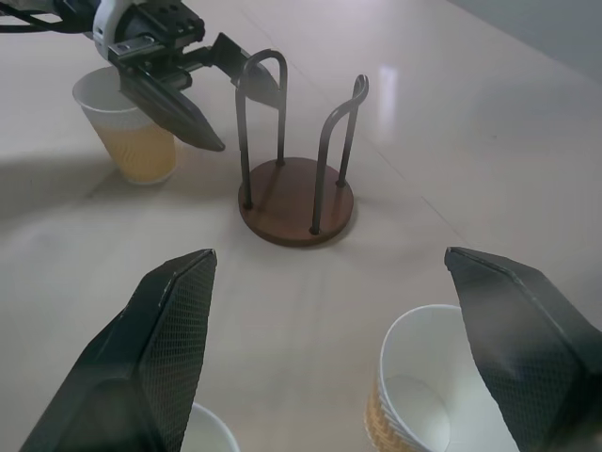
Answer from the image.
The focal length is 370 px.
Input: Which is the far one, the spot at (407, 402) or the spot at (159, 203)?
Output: the spot at (159, 203)
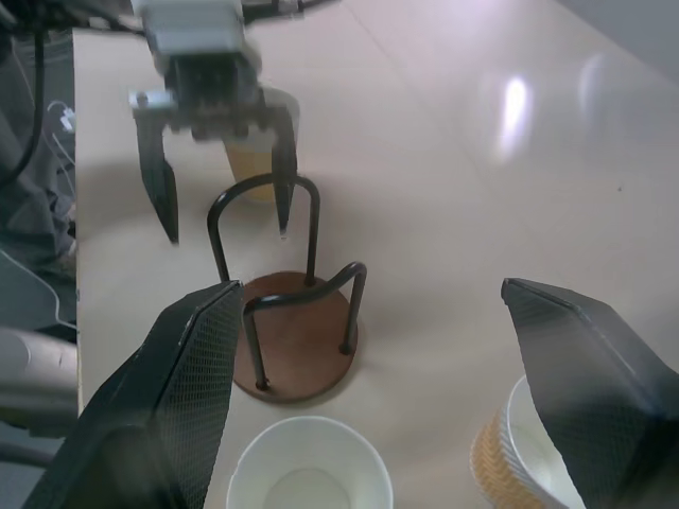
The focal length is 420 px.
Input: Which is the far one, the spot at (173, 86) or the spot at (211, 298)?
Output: the spot at (173, 86)
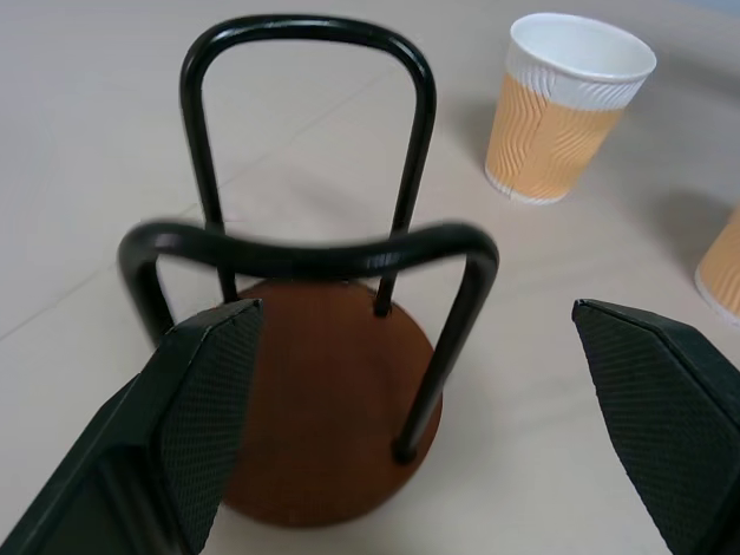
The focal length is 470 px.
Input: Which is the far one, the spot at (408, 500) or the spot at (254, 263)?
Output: the spot at (408, 500)
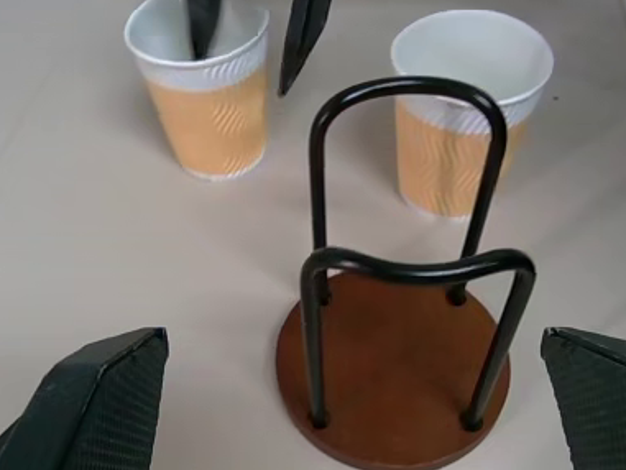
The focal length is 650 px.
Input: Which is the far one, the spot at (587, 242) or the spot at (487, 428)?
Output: the spot at (587, 242)
